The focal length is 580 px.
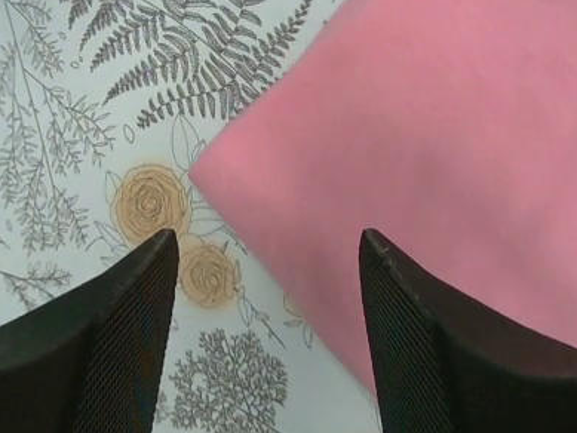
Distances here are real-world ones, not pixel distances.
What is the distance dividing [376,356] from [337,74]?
11.7cm

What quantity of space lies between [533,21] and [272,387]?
0.563 ft

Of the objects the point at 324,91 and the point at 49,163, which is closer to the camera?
the point at 324,91

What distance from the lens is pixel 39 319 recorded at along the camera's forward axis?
89 millimetres

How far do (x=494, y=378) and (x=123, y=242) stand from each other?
230 millimetres

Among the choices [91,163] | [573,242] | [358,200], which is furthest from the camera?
[91,163]

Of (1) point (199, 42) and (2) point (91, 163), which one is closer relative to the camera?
(1) point (199, 42)

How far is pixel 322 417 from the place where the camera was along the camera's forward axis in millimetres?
242

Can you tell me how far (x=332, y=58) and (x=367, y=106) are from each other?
0.072 feet

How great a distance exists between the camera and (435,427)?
0.269 ft

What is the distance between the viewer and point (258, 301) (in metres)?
0.248

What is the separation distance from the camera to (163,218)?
26.1 centimetres

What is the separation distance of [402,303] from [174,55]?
0.191 metres

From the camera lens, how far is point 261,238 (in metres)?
0.226

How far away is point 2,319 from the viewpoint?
0.296 meters

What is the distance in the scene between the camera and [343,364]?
0.765ft

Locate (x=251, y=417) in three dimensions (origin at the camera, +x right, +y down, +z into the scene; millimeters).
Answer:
(-16, 84, 252)

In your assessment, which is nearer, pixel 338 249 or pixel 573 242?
pixel 573 242

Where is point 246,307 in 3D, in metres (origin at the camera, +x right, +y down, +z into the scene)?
(-0.018, 0.038, 0.250)

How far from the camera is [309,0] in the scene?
0.764ft

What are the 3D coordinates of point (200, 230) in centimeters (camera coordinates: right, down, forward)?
(-3.8, 0.6, 25.5)

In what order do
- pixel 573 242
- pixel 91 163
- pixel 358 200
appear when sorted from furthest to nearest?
1. pixel 91 163
2. pixel 358 200
3. pixel 573 242

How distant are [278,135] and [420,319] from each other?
0.455 ft
